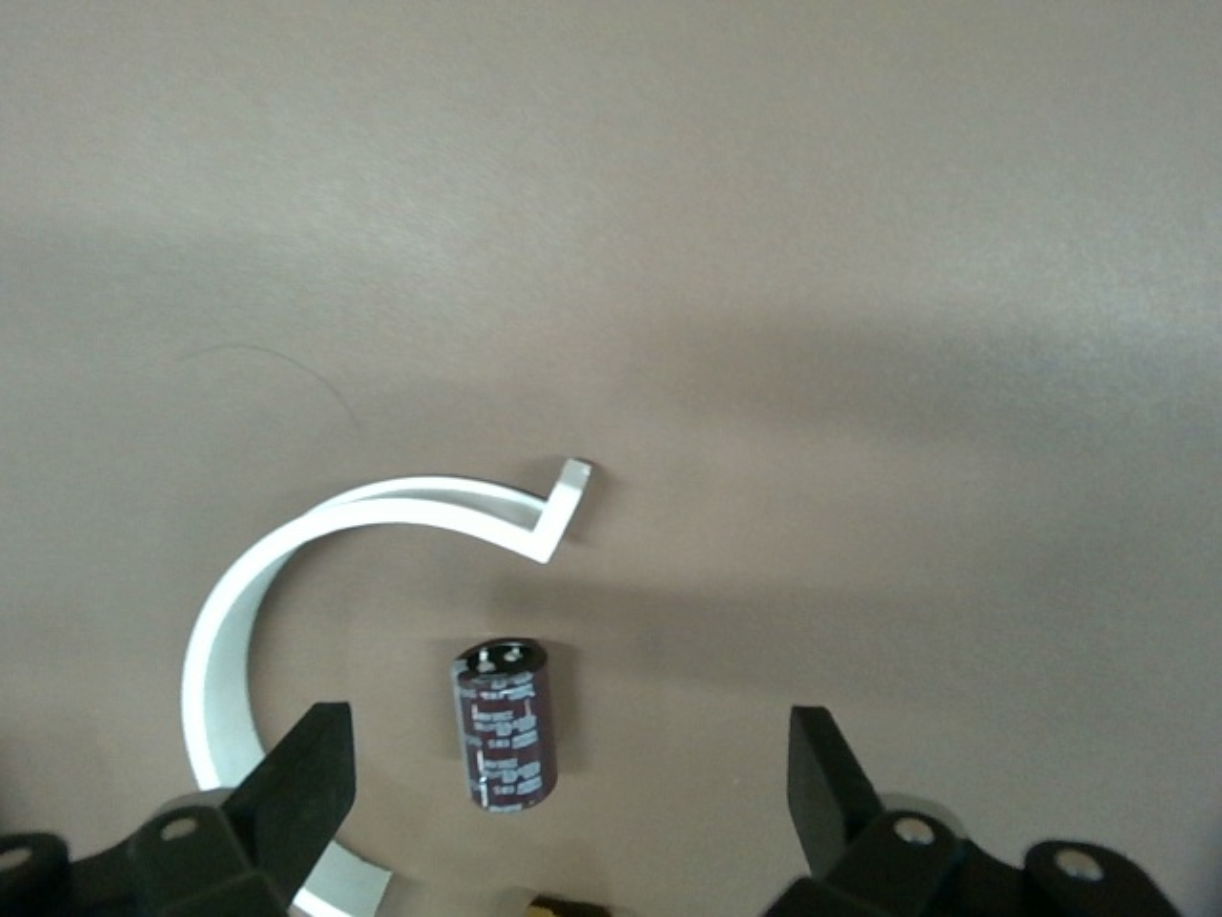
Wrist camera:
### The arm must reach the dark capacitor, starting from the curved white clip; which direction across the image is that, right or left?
Right

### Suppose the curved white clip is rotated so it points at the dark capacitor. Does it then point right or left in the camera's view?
Right

